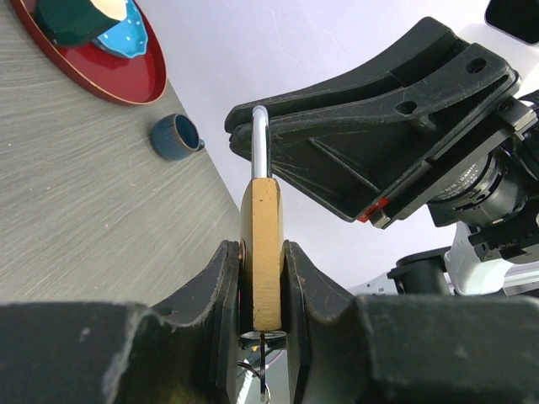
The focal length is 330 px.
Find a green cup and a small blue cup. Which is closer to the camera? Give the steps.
Green cup: pixel (72, 23), depth ≈ 45.4 cm
Small blue cup: pixel (174, 136), depth ≈ 60.8 cm
Compare the depths: 45.4 < 60.8
Answer: green cup
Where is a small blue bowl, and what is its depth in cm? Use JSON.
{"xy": [126, 39], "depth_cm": 63.8}
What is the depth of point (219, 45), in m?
0.746
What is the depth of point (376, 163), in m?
0.176
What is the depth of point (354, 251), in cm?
88.9
